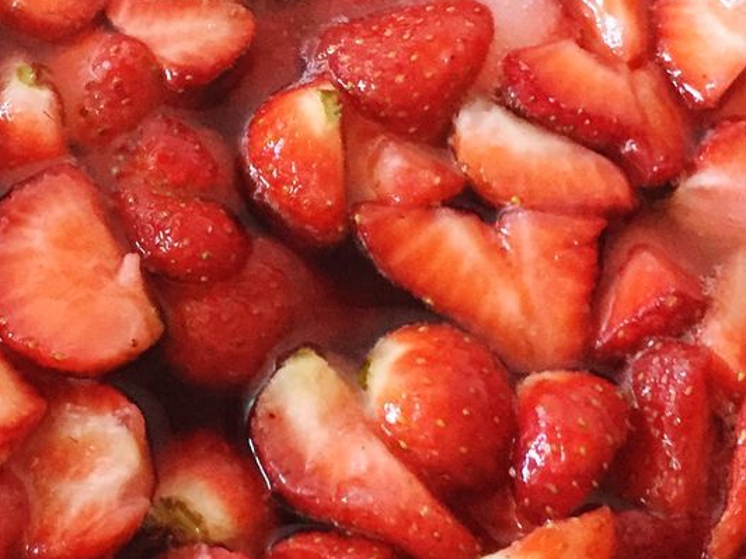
| the sliced strawberry at pixel (494, 273) longest dimension | 3.6 centimeters. |
| estimated depth of the sliced strawberry at pixel (494, 273) | 40.9 centimeters. |
